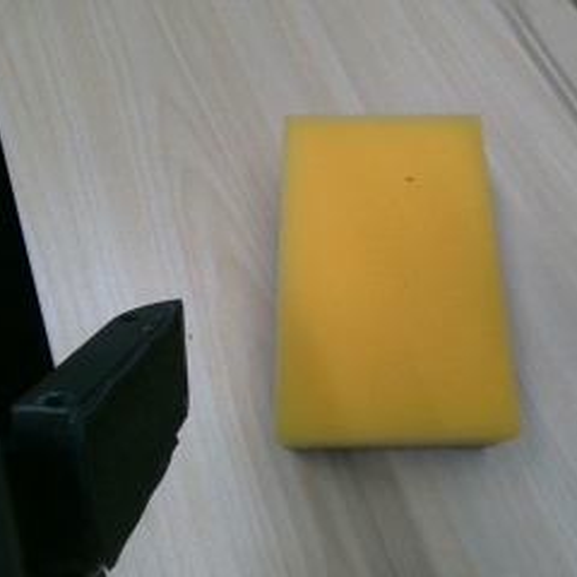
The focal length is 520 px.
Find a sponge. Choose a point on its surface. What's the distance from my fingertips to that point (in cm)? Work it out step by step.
Where the fingertips would meet: pixel (376, 328), depth ~ 11.2 cm
Sponge: pixel (393, 268), depth ~ 16.0 cm
Ahead = object depth - fingertip depth = 16.0 - 11.2 = 4.8 cm
Right of the fingertips ~ 0.9 cm
Down from the fingertips ~ -1.5 cm
Total distance = sqrt(ahead**2 + right**2 + down**2) = sqrt(4.8**2 + 0.9**2 + (-1.5)**2) = 5.1 cm
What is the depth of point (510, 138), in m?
0.217
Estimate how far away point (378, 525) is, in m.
0.166
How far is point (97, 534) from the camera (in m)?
0.066
